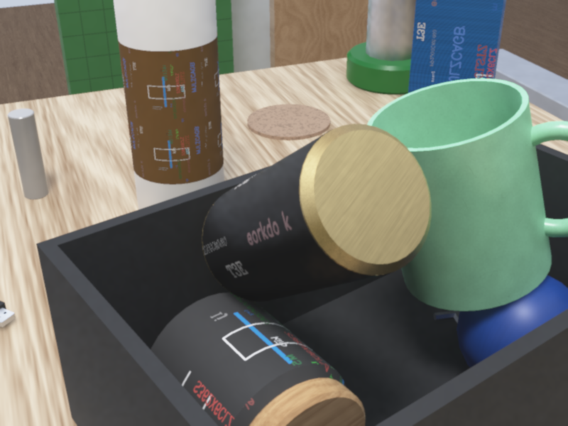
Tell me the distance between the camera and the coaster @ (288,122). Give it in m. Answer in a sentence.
The image puts the coaster @ (288,122) at a depth of 0.796 m.

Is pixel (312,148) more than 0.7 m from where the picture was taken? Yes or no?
No.

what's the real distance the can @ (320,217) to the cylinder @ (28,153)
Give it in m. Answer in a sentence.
The can @ (320,217) and the cylinder @ (28,153) sit about 0.414 m from each other.

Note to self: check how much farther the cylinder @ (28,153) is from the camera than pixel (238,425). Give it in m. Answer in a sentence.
The cylinder @ (28,153) is farther from the camera than pixel (238,425) by 0.300 m.

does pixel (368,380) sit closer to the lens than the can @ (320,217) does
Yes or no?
No.

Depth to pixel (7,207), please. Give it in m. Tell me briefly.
Pixel (7,207) lies at roughly 0.647 m from the camera.

